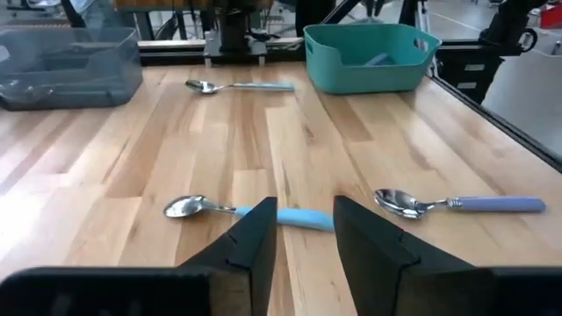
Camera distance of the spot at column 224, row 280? approx. 1.5 inches
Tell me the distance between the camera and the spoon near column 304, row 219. approx. 9.7 inches
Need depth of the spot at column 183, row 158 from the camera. approx. 12.8 inches
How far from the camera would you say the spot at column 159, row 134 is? approx. 14.4 inches
